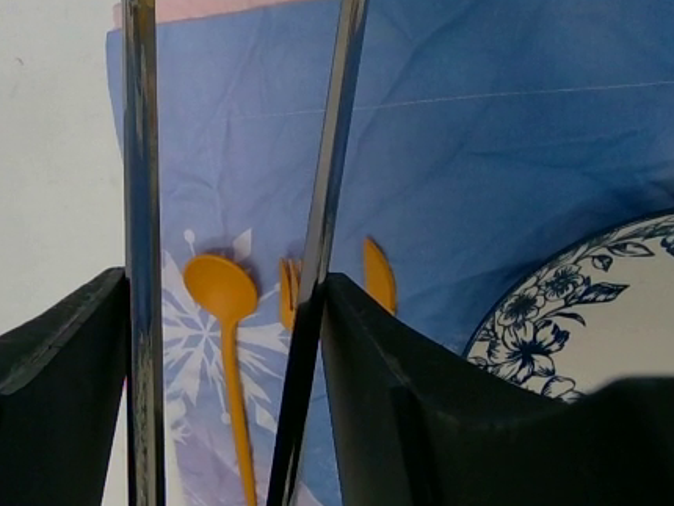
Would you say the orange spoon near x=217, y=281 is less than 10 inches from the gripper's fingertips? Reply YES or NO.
YES
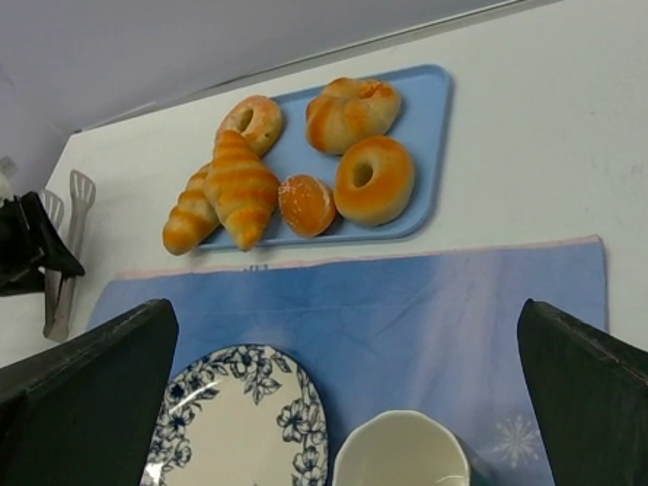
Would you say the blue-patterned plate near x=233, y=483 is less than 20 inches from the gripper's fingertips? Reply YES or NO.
YES
